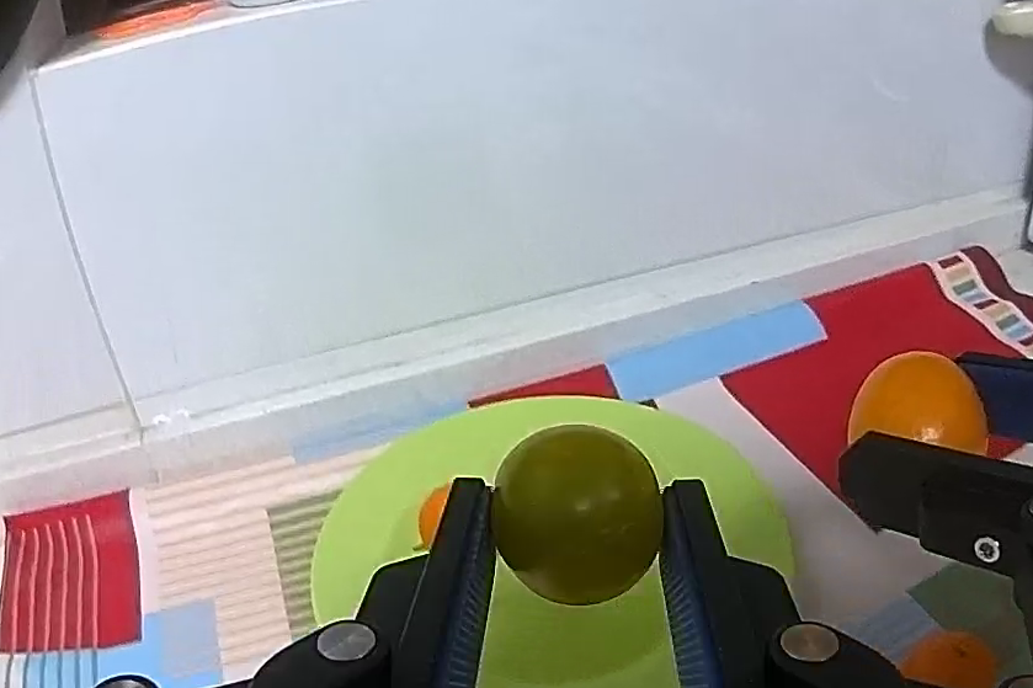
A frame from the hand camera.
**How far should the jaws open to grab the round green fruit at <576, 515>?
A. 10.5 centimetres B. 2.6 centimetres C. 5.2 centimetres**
B.

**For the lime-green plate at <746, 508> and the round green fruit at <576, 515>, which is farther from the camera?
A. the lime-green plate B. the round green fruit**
A.

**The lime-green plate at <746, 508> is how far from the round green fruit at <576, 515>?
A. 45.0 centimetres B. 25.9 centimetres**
B.

